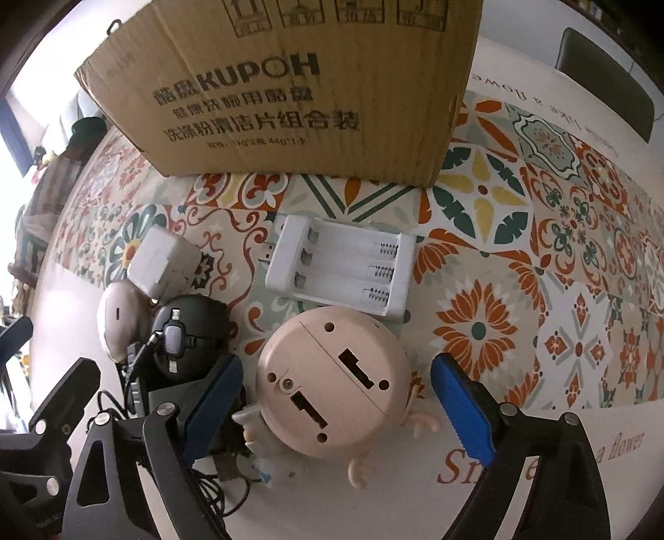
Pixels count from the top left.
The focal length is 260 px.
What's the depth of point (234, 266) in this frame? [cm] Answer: approximately 15.6 centimeters
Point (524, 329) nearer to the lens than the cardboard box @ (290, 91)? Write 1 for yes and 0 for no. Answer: 0
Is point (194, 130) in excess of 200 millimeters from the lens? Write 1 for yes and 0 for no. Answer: 0
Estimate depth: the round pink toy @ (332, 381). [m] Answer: approximately 0.098 meters
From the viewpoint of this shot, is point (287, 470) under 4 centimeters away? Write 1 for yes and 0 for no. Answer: 0
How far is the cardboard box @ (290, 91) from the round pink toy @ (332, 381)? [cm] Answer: approximately 13.0 centimeters
